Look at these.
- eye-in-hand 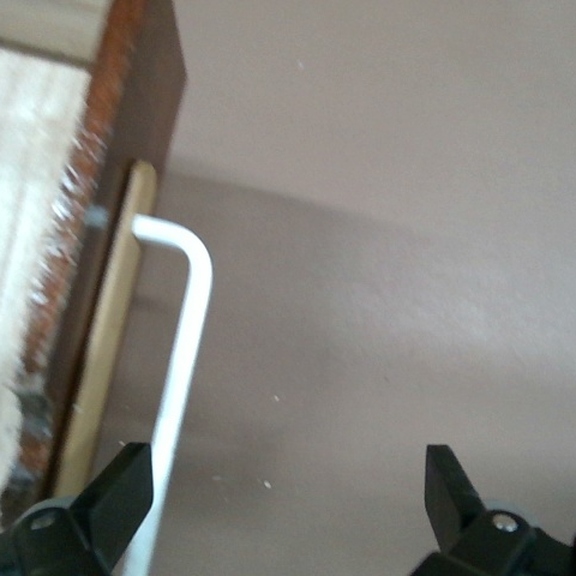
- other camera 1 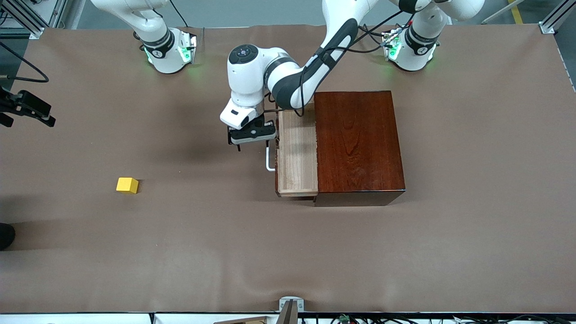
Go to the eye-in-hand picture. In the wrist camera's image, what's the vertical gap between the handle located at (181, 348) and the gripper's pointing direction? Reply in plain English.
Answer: Go 4.3 cm up.
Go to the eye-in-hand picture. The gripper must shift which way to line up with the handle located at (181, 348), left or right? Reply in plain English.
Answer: left
